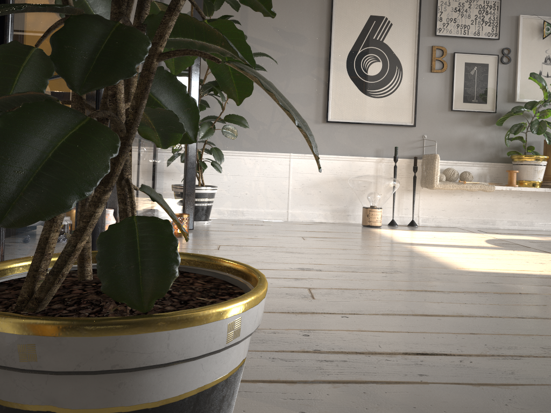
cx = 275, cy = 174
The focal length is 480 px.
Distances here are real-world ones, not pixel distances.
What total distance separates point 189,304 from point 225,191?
12.0 ft

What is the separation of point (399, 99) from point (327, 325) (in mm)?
3261

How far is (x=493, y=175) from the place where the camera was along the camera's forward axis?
14.2 ft

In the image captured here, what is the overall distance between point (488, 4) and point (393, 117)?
4.44ft

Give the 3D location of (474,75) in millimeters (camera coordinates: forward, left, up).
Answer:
(4305, -1798, 895)

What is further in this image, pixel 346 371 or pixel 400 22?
pixel 400 22

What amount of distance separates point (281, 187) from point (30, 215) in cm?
389

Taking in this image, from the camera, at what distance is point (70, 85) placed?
41 centimetres

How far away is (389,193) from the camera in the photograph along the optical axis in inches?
153

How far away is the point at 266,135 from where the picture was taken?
13.8 ft

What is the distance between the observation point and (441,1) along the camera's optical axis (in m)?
4.28

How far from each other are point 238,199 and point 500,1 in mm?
2971

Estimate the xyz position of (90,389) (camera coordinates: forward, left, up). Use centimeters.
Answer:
(42, 16, -19)

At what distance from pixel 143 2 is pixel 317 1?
393cm

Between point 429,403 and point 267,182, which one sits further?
point 267,182

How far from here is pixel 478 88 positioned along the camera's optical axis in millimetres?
4307

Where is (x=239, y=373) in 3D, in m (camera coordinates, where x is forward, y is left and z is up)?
(0.54, 0.04, -0.23)

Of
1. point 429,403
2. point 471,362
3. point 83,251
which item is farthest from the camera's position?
point 471,362

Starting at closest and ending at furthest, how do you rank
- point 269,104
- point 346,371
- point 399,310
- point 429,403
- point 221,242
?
point 429,403
point 346,371
point 399,310
point 221,242
point 269,104

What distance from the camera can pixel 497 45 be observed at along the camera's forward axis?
4340 millimetres

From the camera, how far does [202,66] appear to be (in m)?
4.17

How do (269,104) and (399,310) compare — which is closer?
(399,310)

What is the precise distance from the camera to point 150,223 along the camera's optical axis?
47cm
